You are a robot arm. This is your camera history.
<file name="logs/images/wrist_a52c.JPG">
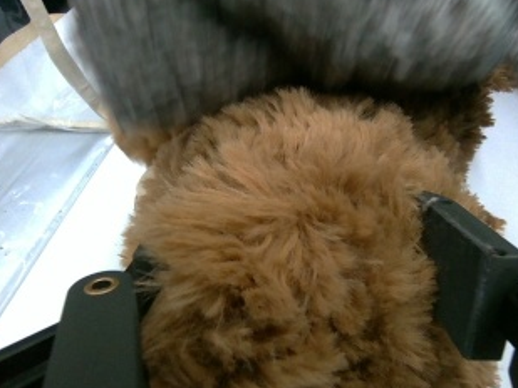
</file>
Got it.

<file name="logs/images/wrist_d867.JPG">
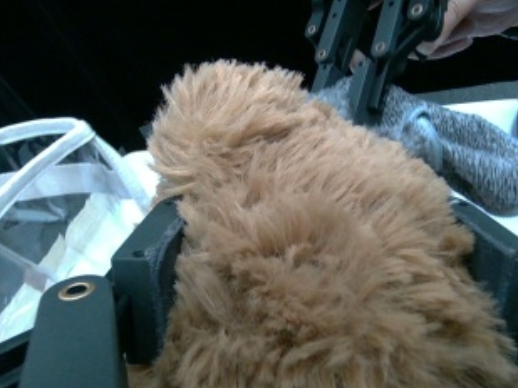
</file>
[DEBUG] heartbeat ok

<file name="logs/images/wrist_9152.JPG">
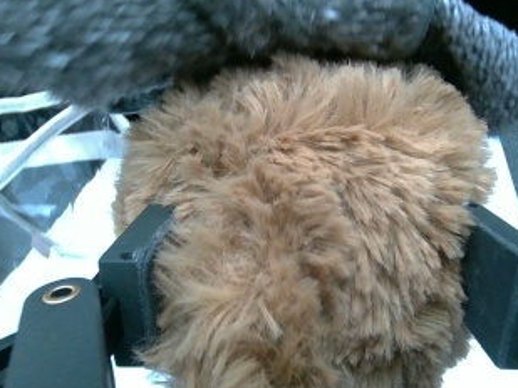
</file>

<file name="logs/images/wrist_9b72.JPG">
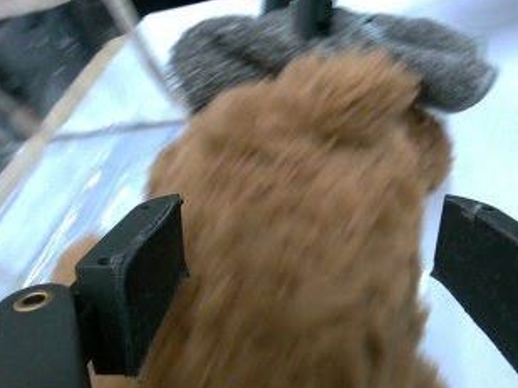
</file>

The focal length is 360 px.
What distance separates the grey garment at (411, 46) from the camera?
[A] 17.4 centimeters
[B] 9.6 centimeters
[A]

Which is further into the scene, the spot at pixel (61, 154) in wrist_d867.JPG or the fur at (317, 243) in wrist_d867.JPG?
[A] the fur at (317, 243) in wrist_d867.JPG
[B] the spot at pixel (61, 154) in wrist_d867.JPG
[B]

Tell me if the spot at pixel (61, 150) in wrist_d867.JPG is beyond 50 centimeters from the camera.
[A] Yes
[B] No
[B]

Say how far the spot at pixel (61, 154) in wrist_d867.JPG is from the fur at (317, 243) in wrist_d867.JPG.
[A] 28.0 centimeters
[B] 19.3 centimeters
[B]

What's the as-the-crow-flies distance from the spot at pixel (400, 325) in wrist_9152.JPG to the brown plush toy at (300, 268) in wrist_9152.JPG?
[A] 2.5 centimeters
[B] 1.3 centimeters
[A]

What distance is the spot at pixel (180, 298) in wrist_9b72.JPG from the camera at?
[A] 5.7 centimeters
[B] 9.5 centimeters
[B]

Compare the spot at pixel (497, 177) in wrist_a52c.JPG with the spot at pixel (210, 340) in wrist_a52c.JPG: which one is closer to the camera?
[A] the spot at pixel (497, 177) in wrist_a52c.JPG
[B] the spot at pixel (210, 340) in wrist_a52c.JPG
[B]

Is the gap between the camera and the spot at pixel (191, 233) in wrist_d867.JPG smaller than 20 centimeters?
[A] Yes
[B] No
[A]

